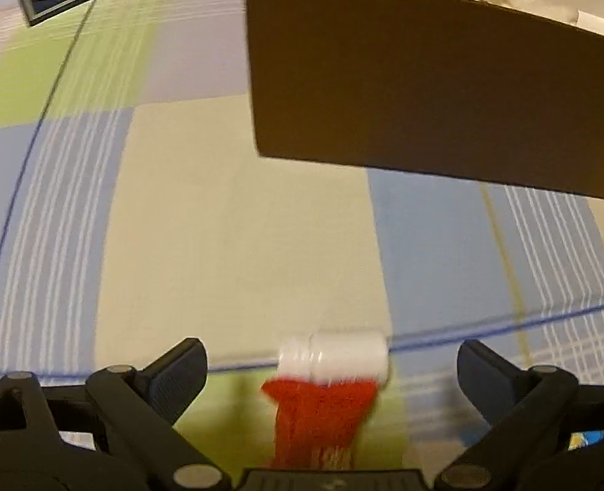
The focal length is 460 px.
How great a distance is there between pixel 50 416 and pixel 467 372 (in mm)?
111

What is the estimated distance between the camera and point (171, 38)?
31.4 cm

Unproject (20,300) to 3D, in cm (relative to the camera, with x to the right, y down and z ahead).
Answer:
(-15.5, 3.1, 21.7)

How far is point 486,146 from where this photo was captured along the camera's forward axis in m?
0.231

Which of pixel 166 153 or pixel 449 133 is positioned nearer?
pixel 449 133

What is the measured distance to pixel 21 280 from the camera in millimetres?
222

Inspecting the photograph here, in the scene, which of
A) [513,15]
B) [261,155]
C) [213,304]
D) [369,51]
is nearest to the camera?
[513,15]

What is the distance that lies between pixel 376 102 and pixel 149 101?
156 mm

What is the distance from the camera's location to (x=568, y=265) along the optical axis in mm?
235

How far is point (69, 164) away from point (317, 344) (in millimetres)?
190

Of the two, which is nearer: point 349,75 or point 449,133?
point 349,75

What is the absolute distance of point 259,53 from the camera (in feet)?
0.637

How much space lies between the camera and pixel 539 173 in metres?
0.245

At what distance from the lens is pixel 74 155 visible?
26.2 cm

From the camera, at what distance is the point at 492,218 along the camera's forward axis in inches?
9.78

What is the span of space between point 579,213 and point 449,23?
161 mm

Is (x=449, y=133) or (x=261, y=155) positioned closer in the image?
(x=449, y=133)

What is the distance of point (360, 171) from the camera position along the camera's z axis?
260 mm

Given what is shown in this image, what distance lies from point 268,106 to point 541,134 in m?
0.144

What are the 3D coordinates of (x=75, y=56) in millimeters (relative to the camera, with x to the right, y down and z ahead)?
(-179, -145, 305)

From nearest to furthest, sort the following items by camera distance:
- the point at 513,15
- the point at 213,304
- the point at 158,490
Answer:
the point at 158,490, the point at 513,15, the point at 213,304

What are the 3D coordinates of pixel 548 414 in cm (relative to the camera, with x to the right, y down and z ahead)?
(4.7, 3.3, 7.5)

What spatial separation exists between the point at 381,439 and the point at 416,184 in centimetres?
14.2
